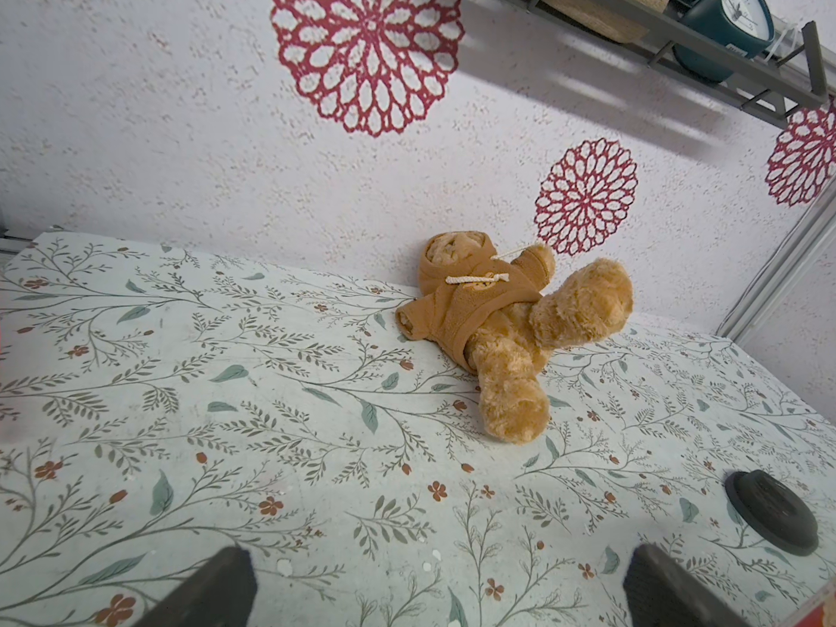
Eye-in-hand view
**Question:** After a horizontal flip of this photo, the gripper would be on which side of the brown plush toy: left or right?
**Answer:** Right.

**Question:** Would a rightward sideways sweep of the gripper, in the camera's view, be the direction that could clip the brown plush toy?
**Answer:** Yes.

